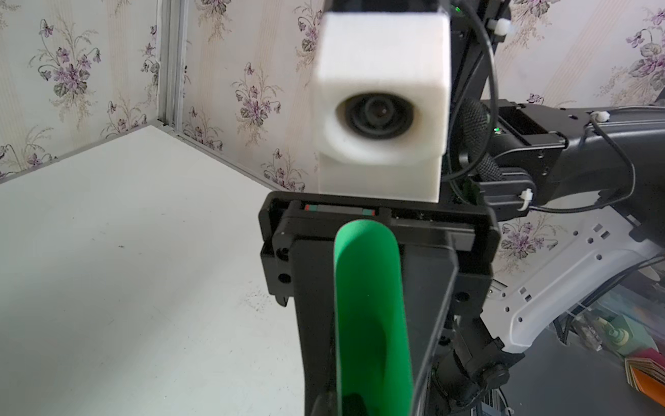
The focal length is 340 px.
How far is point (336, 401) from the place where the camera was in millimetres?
85

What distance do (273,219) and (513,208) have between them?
16.4cm

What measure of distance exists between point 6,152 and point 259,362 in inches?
20.72

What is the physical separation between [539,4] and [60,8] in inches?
30.58

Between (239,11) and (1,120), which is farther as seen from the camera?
(239,11)

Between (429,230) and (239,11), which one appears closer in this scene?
(429,230)

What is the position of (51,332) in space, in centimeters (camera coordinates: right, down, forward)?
(-33.4, 13.9, 41.5)

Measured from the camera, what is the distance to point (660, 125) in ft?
0.866

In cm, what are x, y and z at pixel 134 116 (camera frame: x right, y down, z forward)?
(-45.1, -19.6, 80.5)

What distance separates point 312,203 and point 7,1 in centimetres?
62.8

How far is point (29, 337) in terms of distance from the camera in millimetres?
405

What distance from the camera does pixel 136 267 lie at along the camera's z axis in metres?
0.516

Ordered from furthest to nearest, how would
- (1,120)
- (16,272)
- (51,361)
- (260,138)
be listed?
(260,138)
(1,120)
(16,272)
(51,361)

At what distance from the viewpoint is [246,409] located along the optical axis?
1.378 ft

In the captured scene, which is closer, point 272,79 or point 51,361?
point 51,361

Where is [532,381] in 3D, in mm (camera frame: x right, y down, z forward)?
(362, 292, 596)

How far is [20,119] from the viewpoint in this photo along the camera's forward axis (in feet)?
1.898

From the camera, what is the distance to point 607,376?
67.0cm

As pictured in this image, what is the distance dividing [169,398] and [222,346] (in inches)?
3.29

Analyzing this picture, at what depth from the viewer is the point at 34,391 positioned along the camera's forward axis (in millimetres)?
369

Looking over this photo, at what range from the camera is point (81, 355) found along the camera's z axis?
16.02 inches

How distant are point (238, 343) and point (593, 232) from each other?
0.467 metres

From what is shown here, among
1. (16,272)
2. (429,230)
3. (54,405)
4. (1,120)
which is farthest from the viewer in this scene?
(1,120)
